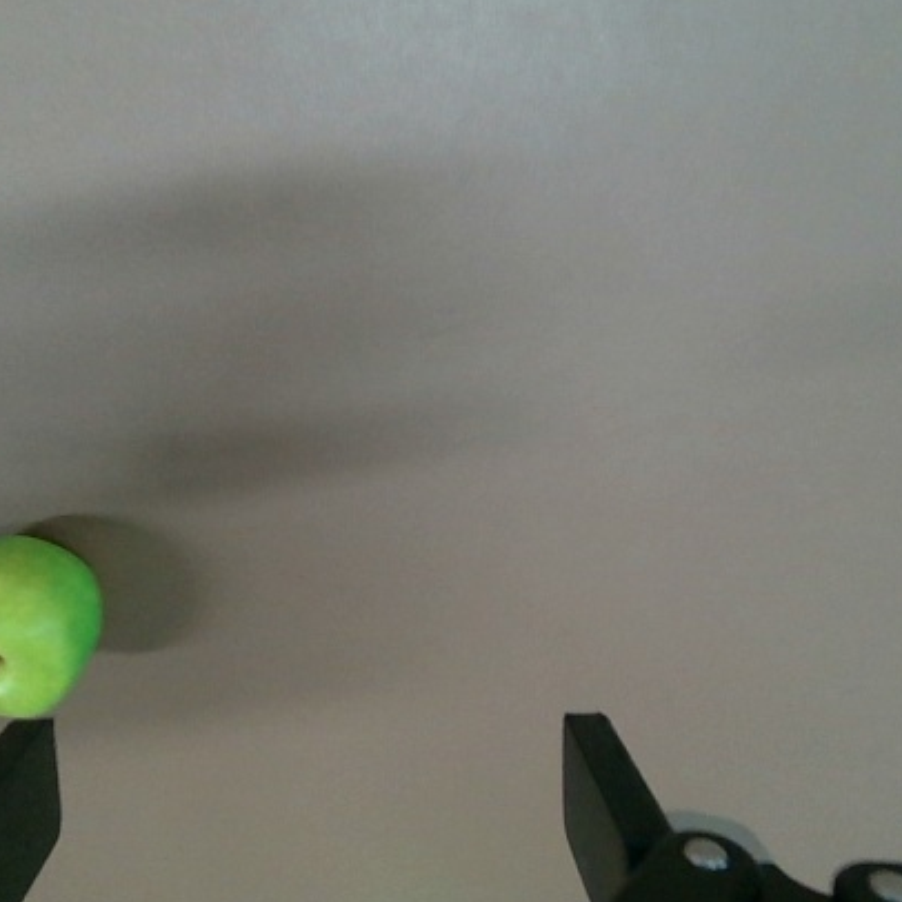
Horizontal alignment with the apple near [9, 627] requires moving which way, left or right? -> left
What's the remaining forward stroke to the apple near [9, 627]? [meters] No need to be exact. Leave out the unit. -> 0.21
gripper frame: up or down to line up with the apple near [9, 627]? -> down
